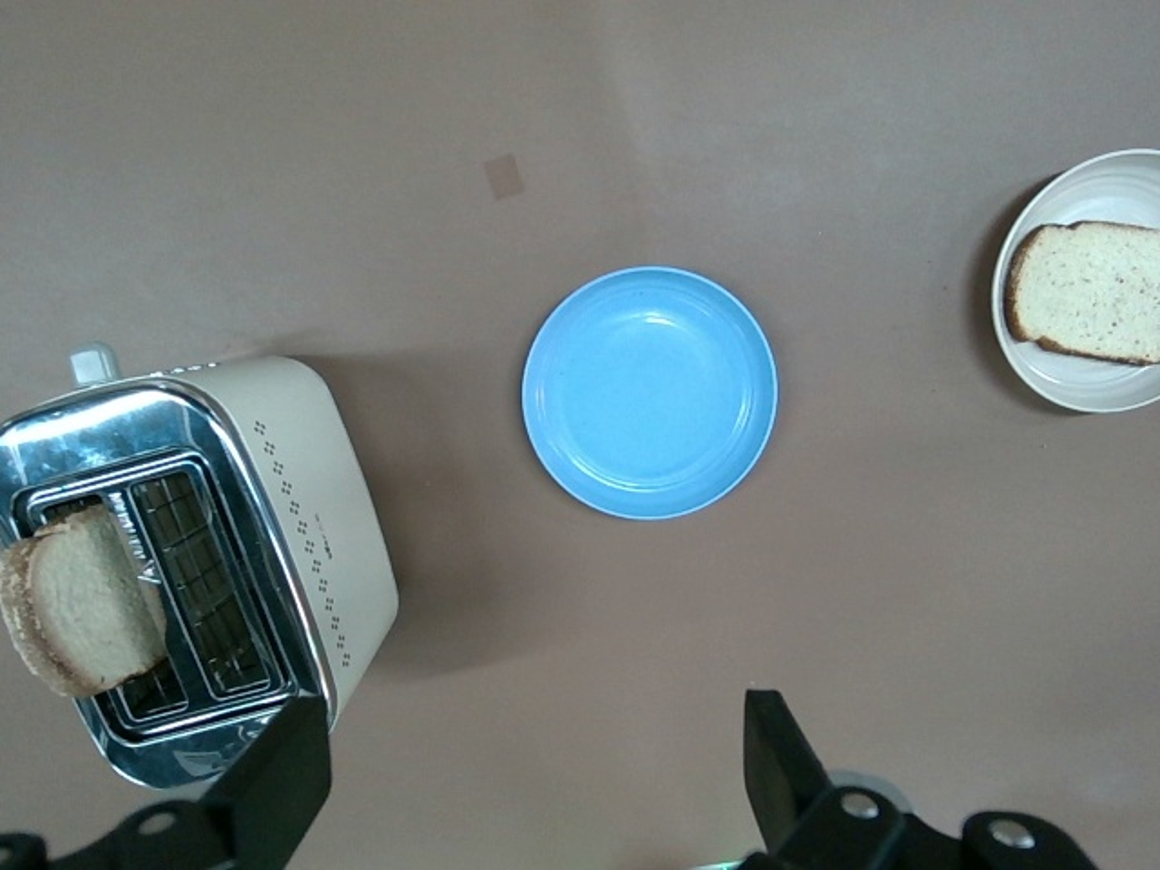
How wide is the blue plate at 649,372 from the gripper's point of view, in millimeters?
199 mm

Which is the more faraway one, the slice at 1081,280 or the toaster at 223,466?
the slice

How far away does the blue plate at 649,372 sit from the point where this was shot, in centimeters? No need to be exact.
56 cm

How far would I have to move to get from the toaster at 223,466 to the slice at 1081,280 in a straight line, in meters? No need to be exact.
0.63 m

